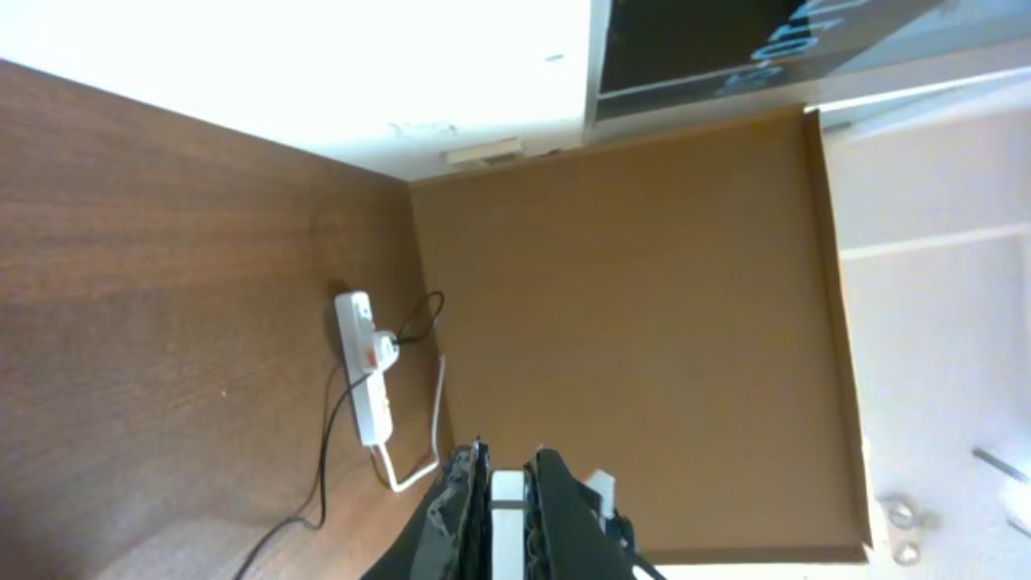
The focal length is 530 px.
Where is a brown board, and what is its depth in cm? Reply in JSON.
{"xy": [632, 260], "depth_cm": 102.0}
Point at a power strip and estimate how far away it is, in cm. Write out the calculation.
Location: (371, 400)
Endpoints: (356, 292), (383, 441)
Span in the image = √((383 - 356)² + (441 - 292)²) = 151 px
Physical span ≈ 20.5 cm
Distance from the camera = focal length × physical span / span in the image = 530 × 20.5 / 151 = 72.0 cm
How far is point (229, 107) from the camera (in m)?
0.46
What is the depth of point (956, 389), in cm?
243.9
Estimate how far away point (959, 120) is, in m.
2.13
